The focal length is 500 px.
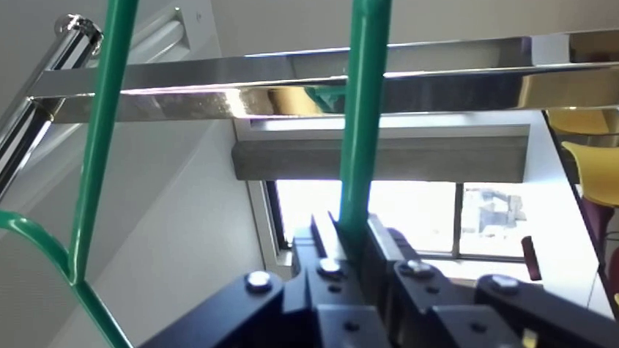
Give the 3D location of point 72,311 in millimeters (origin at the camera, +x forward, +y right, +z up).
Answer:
(1588, -790, -462)

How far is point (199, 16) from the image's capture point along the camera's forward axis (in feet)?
8.032

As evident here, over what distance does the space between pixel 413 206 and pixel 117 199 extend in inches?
118.96

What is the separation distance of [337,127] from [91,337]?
8.491ft

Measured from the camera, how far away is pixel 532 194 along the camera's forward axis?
3288 mm

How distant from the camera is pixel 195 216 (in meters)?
3.070

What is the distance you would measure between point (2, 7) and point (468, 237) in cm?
398.9

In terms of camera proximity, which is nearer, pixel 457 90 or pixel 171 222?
pixel 457 90

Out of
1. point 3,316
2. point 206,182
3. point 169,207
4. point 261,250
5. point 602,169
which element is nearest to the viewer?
point 3,316

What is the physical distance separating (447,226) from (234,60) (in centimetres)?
440.9

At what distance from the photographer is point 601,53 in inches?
8.80

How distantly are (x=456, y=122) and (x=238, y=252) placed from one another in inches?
74.28

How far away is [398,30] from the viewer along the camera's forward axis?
335.7 centimetres

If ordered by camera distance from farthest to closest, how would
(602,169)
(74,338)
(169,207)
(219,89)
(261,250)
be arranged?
(261,250)
(169,207)
(602,169)
(74,338)
(219,89)

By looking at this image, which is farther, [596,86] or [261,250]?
[261,250]

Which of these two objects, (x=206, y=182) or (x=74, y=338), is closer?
(x=74, y=338)

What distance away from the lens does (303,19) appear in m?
3.416

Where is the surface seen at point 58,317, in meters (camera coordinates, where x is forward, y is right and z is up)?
(1.518, -0.806, -0.462)

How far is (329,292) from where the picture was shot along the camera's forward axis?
0.116 meters

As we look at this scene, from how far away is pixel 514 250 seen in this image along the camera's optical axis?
4.428 m

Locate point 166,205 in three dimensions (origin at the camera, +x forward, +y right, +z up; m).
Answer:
(2.589, -0.759, -0.167)

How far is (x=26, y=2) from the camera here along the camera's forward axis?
1.360m

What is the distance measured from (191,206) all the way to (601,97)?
2.924 meters
